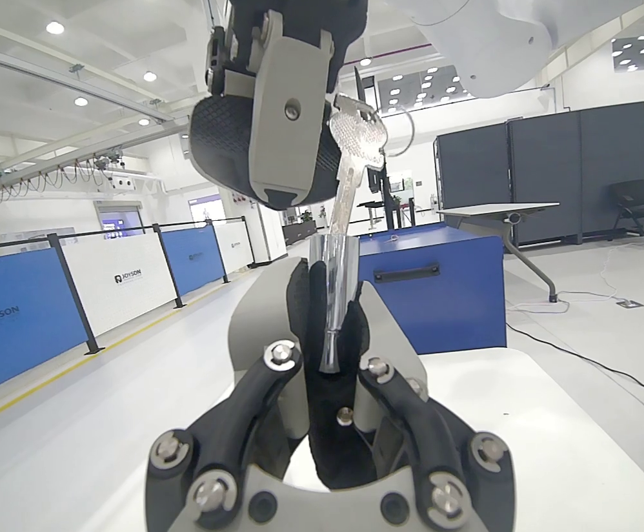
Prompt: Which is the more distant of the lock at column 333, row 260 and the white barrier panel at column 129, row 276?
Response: white barrier panel

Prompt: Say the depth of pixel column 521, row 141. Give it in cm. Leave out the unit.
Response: 367.8

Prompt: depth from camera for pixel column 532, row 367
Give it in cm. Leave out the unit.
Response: 49.7

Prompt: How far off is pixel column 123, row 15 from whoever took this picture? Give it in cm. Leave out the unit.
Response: 383.1

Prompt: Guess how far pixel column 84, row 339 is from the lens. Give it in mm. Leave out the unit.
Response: 3118

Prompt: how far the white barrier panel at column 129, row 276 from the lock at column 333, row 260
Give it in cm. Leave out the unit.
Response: 434.5

